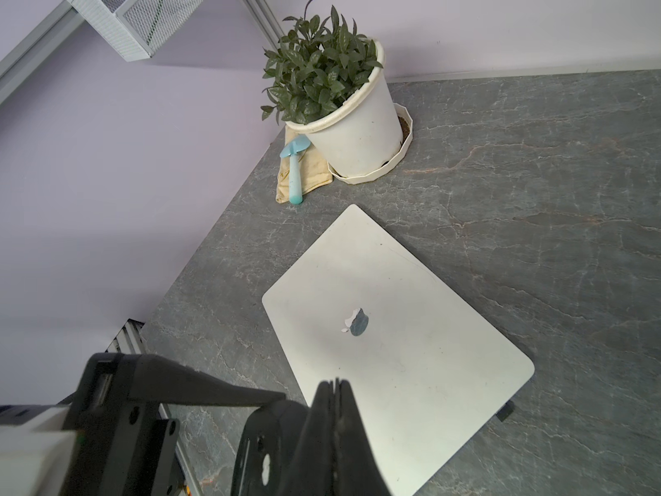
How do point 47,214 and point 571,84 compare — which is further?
point 47,214

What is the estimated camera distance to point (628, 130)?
12.16 inches

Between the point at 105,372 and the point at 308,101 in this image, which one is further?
the point at 308,101

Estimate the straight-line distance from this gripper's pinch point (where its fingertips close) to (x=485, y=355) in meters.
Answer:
0.243

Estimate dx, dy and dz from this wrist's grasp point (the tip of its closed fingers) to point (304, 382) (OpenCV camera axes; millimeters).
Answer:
(-34, 112, 263)

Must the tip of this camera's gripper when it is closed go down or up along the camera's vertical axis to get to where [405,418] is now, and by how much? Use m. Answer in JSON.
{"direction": "down", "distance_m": 0.111}

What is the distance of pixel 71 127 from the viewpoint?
48.2 centimetres

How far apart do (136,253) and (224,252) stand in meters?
0.202

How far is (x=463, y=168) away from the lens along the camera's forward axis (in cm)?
39.1

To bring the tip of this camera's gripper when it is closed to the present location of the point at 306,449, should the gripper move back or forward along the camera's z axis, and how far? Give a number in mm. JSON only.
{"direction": "back", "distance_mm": 26}

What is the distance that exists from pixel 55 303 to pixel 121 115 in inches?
14.36

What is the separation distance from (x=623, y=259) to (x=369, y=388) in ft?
0.899

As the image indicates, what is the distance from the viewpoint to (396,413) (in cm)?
29.0

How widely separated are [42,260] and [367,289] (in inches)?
23.48

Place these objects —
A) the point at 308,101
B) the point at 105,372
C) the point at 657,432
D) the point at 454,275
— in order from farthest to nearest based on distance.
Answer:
1. the point at 308,101
2. the point at 454,275
3. the point at 657,432
4. the point at 105,372

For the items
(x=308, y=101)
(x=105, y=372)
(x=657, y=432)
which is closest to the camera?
(x=105, y=372)

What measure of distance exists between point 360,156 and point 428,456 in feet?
1.163

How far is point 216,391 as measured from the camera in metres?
0.153

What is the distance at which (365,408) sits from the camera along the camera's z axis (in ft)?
1.012

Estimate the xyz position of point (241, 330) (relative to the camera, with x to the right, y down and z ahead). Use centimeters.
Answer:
(-14.7, 12.6, 46.3)

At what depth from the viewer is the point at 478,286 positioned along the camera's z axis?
315mm

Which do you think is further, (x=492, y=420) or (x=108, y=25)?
(x=108, y=25)

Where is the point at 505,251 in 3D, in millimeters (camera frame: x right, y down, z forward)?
(198, 3, 316)

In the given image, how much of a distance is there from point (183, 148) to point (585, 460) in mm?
743

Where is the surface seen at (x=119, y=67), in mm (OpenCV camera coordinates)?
(-387, -307, 500)

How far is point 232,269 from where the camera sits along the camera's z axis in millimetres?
544

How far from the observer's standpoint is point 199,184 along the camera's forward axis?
64.8 centimetres
